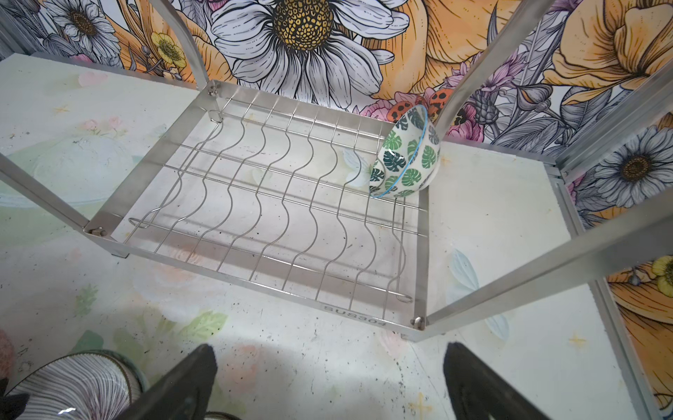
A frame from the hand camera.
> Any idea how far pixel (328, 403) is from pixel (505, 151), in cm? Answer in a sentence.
The distance separating pixel (328, 403) and pixel (505, 151) is roughly 55.0 cm.
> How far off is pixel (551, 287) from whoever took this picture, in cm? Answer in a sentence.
In this image, the depth of pixel (551, 287) is roughly 12.2 cm.
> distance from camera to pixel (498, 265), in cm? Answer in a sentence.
The depth of pixel (498, 265) is 34.6 cm.
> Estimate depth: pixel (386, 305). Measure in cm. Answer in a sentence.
The z-distance from the camera to pixel (386, 305) is 30.4 cm.
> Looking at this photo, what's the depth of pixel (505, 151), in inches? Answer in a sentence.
Along the camera's viewing axis, pixel (505, 151) is 19.5 in out.
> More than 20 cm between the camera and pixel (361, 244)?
Yes.
